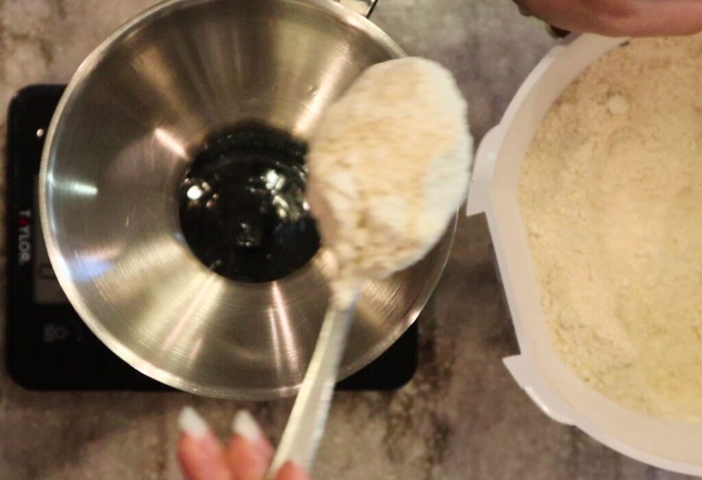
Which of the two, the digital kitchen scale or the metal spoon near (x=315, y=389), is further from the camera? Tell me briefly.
That would be the digital kitchen scale.
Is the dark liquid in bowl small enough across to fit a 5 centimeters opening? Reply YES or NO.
NO
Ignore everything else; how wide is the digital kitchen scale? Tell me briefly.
Close to 19.9 centimeters.
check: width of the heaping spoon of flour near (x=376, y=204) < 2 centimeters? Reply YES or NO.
NO
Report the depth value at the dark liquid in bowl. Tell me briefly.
Maybe 50.5 centimeters.
